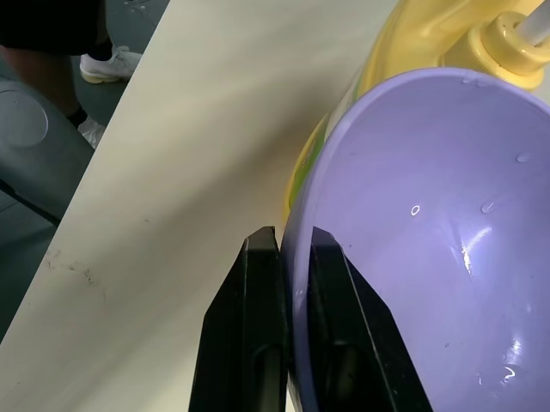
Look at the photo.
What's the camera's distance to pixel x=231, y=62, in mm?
Looks like 333mm.

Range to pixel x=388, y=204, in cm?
It's roughly 13.1cm from the lens.

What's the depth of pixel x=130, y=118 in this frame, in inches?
Approximately 11.0in.

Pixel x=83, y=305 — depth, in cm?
Pixel x=83, y=305 sits about 21.9cm away.

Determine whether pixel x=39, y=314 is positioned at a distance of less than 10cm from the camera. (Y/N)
N.

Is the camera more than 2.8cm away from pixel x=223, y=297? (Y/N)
Y.

